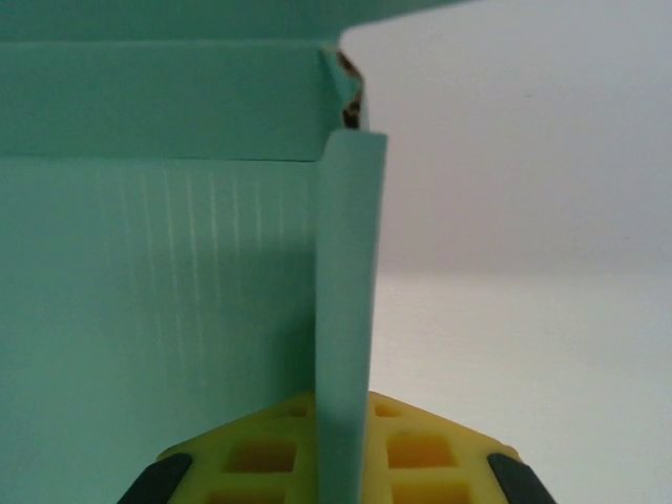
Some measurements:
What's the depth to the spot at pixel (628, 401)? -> Roughly 21 cm from the viewpoint.
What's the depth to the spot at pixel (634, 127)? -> Roughly 24 cm from the viewpoint.
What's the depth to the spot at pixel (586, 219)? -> Roughly 23 cm from the viewpoint.
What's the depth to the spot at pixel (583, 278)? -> Roughly 23 cm from the viewpoint.
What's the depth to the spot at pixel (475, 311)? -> Roughly 23 cm from the viewpoint.
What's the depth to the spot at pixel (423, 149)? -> Roughly 26 cm from the viewpoint.
